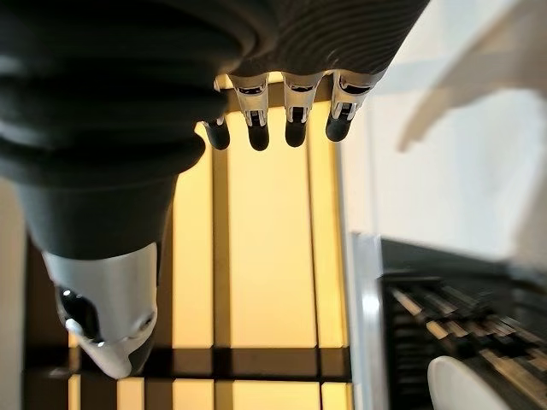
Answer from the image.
(1) The spot at pixel (x=155, y=234) is how far from the camera? Tell me briefly.
Solution: Maybe 6.9 cm.
(2) Could you estimate how far the spot at pixel (x=270, y=42) is from the camera? Tell me briefly.
Solution: I'd say 6.3 cm.
(3) Is the camera more than 3.5 cm away from the spot at pixel (x=78, y=99)?
Solution: yes
(4) Is the spot at pixel (x=203, y=109) more distant from the camera than 9 cm?
Solution: no
